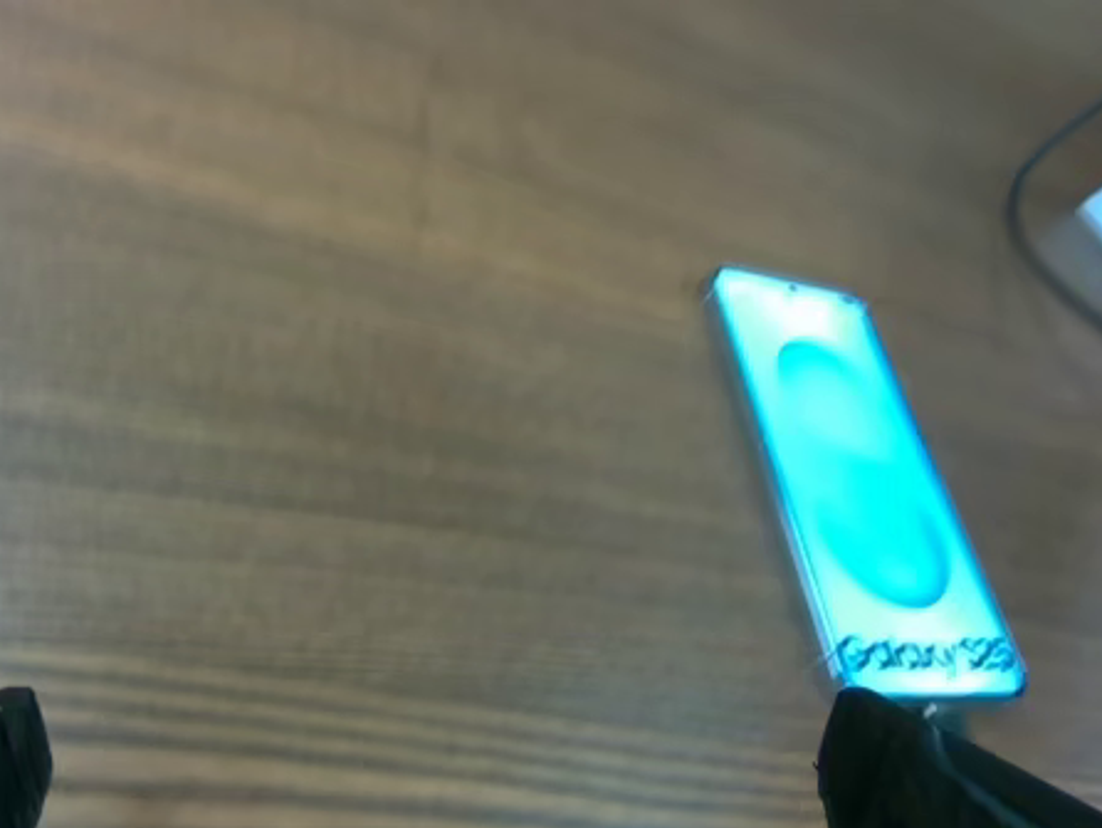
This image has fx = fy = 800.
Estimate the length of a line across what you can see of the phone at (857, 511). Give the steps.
Physical size ≈ 14.6 cm
Endpoints: (752, 269), (940, 700)
Size in the image = √((940 − 752)² + (700 − 269)²) = 470 px
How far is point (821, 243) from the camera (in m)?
0.324
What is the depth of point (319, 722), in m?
0.156
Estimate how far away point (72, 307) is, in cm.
17.9
